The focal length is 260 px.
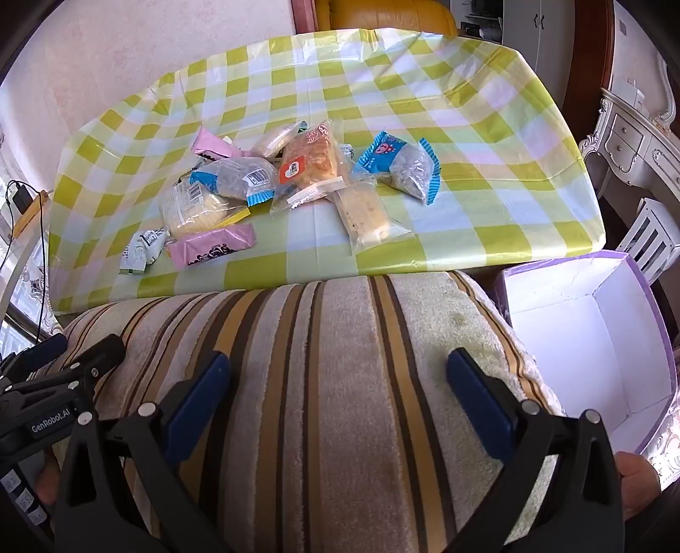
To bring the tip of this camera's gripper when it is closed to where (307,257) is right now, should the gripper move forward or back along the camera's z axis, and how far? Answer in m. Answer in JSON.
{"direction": "forward", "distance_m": 0.087}

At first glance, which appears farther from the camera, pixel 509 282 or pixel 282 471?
pixel 509 282

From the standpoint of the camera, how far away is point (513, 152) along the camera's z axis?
28.3 cm

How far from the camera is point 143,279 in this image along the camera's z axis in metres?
0.23

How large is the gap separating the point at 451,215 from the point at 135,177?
21.71 inches

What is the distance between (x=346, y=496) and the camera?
0.209 ft

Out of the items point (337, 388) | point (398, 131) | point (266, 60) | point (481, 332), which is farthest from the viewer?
point (266, 60)

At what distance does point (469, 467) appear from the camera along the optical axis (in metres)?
0.07

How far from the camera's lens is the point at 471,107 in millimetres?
334

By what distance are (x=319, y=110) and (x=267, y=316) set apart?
0.43 meters

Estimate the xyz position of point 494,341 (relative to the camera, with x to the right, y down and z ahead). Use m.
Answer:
(0.081, 0.032, 0.117)

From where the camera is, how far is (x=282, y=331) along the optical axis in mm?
127

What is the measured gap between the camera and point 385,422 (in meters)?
0.09

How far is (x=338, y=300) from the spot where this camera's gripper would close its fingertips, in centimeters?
3.0

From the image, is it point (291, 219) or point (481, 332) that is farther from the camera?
point (291, 219)

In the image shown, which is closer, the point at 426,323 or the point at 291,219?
the point at 426,323

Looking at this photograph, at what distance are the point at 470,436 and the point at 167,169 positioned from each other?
0.53 meters

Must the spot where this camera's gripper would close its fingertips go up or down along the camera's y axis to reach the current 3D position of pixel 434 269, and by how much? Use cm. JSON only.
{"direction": "up", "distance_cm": 4.5}

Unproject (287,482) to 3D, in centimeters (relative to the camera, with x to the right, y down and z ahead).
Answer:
(-1.8, 6.9, 6.9)

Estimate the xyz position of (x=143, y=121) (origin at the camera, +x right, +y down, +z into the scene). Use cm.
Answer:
(-47.4, -38.5, 41.4)

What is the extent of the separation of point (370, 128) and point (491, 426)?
0.40 m

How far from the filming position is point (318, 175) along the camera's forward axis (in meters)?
0.21

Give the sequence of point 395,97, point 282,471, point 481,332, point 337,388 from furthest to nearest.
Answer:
point 395,97, point 481,332, point 337,388, point 282,471

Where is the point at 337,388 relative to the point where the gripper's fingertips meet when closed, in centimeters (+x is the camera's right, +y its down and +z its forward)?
(-0.2, 0.7, -2.9)

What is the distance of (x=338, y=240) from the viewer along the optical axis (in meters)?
0.22

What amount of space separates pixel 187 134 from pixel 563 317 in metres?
0.75

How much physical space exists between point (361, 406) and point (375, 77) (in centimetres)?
60.1
